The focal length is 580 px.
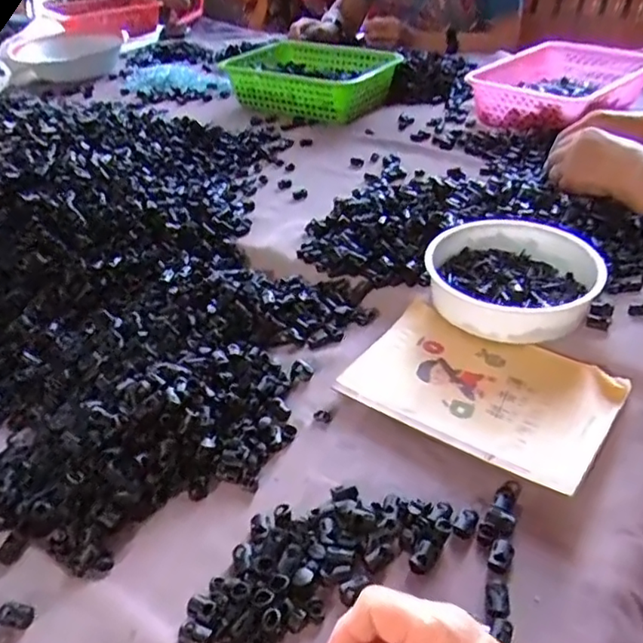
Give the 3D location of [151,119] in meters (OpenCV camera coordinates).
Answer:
(-0.253, -0.300, 0.862)

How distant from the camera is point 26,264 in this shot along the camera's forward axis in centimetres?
59.8

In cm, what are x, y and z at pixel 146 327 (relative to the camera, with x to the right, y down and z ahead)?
(-16.6, 0.5, 55.1)

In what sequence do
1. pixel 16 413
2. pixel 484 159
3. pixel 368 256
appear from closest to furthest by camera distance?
pixel 16 413
pixel 368 256
pixel 484 159

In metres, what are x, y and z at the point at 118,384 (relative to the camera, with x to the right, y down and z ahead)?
(-0.169, 0.052, 0.483)

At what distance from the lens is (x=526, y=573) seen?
380 millimetres

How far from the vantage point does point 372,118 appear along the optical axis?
101.2 cm

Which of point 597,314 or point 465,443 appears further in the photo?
point 597,314

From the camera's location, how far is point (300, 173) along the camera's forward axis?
33.44 inches

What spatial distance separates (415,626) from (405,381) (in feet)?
0.800

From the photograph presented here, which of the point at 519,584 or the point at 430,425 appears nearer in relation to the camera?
the point at 519,584

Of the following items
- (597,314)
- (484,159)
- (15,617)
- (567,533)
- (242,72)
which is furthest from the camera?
(242,72)

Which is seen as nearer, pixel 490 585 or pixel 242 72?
pixel 490 585

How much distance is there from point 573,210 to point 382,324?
0.950 feet

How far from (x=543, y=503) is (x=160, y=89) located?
1096 millimetres

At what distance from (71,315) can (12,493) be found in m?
0.206

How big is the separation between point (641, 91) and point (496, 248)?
0.686 meters

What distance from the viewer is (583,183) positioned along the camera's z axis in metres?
0.712

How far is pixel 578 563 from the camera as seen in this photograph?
0.386 m

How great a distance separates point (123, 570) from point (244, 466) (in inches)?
4.31

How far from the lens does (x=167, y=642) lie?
0.349 metres

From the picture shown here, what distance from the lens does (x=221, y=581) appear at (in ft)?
1.248

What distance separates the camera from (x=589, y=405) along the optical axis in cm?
46.9
